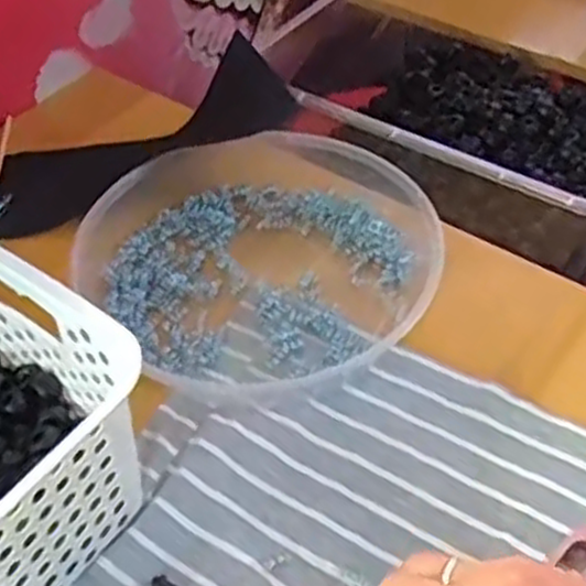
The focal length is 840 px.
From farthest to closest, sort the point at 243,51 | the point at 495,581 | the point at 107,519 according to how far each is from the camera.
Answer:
the point at 243,51
the point at 107,519
the point at 495,581

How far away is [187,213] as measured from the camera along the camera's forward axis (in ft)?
1.947

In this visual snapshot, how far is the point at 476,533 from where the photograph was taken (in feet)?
1.415

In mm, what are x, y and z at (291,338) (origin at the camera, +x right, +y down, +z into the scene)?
(-1, 28, 512)

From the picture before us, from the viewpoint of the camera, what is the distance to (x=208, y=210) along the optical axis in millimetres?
593

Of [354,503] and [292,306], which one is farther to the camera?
[292,306]

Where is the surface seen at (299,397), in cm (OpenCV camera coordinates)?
(0.3, 6.0, 48.7)

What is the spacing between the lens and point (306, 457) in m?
0.463

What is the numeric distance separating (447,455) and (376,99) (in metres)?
0.409

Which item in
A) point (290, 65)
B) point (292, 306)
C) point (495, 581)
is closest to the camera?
point (495, 581)

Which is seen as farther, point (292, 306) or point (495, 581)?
point (292, 306)

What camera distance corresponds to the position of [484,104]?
719mm

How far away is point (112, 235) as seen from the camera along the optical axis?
564 mm

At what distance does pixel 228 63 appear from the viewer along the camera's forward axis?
0.622 m

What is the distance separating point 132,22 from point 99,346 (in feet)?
1.512

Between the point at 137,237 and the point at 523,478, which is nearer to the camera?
the point at 523,478

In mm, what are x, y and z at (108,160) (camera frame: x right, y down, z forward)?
(-154, -111, 689)

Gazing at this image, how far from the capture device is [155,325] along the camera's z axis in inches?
20.62

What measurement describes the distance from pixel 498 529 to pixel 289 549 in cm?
10.6

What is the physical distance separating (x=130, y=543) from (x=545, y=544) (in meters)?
0.208

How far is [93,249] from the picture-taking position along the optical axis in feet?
1.793

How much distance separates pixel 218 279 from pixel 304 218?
3.15 inches

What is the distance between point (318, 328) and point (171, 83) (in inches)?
16.56
